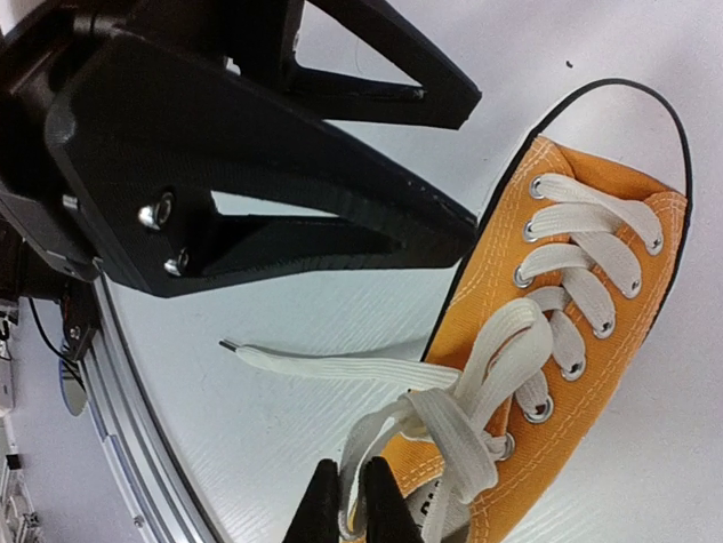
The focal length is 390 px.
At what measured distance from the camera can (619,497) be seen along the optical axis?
130mm

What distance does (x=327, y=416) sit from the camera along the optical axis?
0.207 meters

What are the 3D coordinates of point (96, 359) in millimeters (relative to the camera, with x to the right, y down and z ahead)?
(-267, 89, 328)

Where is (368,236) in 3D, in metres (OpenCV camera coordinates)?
(0.002, -0.008, 0.087)

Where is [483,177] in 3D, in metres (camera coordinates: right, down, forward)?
(0.060, -0.046, 0.185)

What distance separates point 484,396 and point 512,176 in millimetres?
90

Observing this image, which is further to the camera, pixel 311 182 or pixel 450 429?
pixel 450 429

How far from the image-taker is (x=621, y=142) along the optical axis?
11.5 cm

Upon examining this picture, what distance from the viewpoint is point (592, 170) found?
0.398 ft

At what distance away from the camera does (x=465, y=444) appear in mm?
93

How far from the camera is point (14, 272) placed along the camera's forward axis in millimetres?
286

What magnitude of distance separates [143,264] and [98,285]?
34.3cm

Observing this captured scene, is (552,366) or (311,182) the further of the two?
(552,366)

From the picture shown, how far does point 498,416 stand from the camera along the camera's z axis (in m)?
0.106

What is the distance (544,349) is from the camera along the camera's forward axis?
10.1 cm

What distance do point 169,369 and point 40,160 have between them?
0.260 m

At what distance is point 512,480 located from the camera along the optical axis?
0.103m

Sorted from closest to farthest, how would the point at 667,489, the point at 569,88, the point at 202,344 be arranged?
the point at 667,489, the point at 569,88, the point at 202,344

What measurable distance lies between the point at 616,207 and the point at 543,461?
85mm

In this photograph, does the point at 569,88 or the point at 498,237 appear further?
the point at 569,88

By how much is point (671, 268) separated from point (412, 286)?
12.0cm

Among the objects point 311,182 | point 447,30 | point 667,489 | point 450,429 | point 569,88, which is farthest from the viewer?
point 447,30

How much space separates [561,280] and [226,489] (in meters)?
0.247
